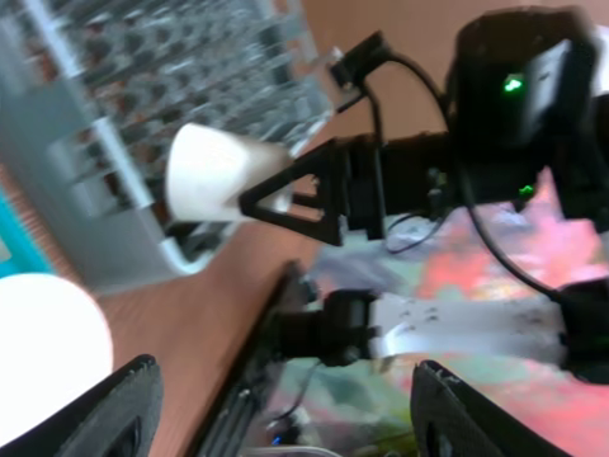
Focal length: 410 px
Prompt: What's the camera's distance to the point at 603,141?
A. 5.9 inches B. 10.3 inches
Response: B.

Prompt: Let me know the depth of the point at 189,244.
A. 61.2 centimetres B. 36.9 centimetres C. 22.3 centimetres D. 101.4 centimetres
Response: B.

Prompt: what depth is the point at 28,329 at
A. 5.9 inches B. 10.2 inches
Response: B.

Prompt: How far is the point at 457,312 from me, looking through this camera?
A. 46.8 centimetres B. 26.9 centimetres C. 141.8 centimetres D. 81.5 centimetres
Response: A.

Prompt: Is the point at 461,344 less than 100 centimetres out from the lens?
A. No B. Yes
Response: B.

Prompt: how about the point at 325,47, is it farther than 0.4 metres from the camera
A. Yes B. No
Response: A.

